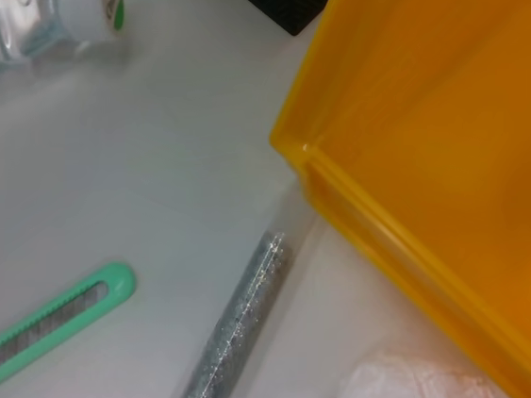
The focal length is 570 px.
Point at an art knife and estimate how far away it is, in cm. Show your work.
Position in the image: (39, 335)
Endpoints: (27, 316), (49, 350)
Span in pixels = sqrt((49 - 27)^2 + (350 - 316)^2) = 40 px
Real span: about 1.6 cm
Distance = focal length * real span / span in pixels = 570 * 1.6 / 40 = 22.8 cm
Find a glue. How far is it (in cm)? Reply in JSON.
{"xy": [241, 320], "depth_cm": 21.6}
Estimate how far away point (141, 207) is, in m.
0.240
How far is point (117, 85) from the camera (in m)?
0.259
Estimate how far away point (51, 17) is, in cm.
22.8
